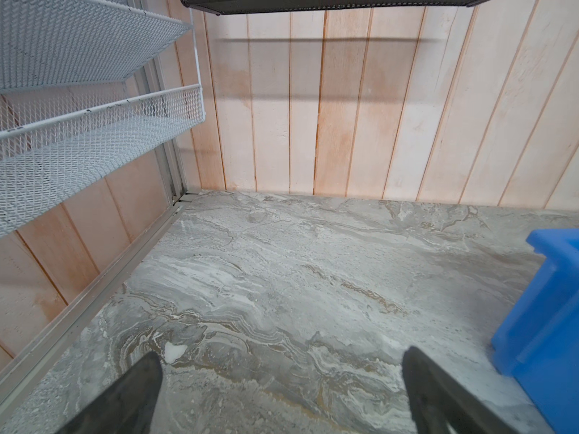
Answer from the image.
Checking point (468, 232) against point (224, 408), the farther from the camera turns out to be point (468, 232).
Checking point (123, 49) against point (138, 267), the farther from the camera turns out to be point (138, 267).
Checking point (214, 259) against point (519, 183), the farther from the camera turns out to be point (519, 183).
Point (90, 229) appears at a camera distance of 12.4 inches.
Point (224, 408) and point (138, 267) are 8.3 inches apart.
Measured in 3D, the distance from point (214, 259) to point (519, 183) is 20.7 inches.
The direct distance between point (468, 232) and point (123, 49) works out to 19.3 inches.
